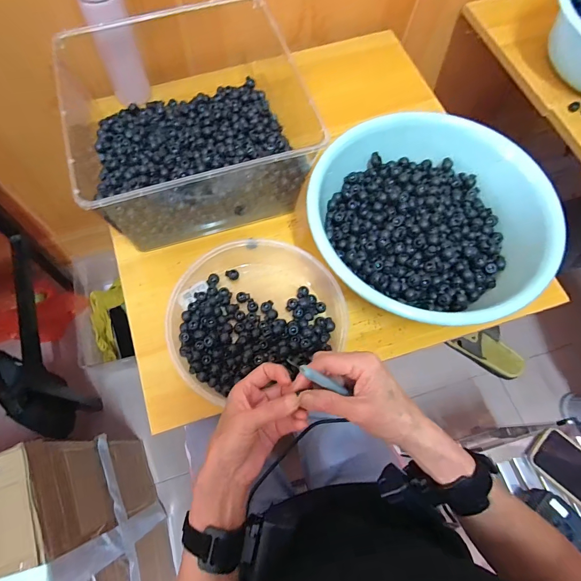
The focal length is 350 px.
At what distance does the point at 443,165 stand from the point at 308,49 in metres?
0.38

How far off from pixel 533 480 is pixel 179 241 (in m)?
0.69

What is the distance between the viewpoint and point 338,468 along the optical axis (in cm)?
46.4

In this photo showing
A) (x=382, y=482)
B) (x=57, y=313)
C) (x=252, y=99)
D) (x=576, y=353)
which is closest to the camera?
(x=382, y=482)

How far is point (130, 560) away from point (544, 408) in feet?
3.45

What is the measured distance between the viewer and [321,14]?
28.08 inches

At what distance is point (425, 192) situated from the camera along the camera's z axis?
21.04 inches

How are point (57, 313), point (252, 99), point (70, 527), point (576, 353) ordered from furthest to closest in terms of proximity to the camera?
point (576, 353), point (57, 313), point (252, 99), point (70, 527)

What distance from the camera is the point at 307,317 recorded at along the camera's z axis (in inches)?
18.73

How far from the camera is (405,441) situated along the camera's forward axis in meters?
0.31

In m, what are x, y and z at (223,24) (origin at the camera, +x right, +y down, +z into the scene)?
(-0.124, -0.457, 0.642)

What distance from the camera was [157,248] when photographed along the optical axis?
0.52 metres

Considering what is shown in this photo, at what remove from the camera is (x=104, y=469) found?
60.4 centimetres

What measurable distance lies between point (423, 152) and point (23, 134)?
74.8 centimetres

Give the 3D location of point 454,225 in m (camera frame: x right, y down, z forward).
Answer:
(0.213, -0.082, 0.505)

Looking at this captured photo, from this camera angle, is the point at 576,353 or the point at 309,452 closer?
the point at 309,452

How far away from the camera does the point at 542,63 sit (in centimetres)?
72.8

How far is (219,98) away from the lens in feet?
1.93

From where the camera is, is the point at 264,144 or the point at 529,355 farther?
the point at 529,355

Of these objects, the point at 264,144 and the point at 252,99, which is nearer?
the point at 264,144

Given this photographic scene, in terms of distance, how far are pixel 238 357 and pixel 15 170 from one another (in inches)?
26.90

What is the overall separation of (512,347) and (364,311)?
2.425 feet

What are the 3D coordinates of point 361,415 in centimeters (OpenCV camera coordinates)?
(5.7, 10.6, 29.5)
